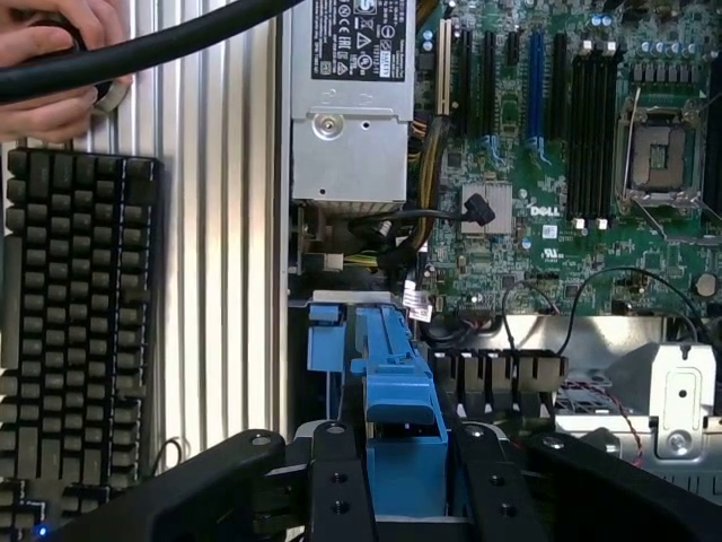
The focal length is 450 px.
(1) What's the distance to the spot at <47, 285> from the camera position?
A. 3.6 in
B. 7.4 in
C. 15.0 in
Solution: C
(2) How much distance separates the camera from the spot at <423, 17>?
A. 38.8 in
B. 12.5 in
C. 22.0 in
Solution: B
(3) Work out whether the spot at <624, 66> or the spot at <432, 402> is the more distant one.
A. the spot at <432, 402>
B. the spot at <624, 66>
Solution: B
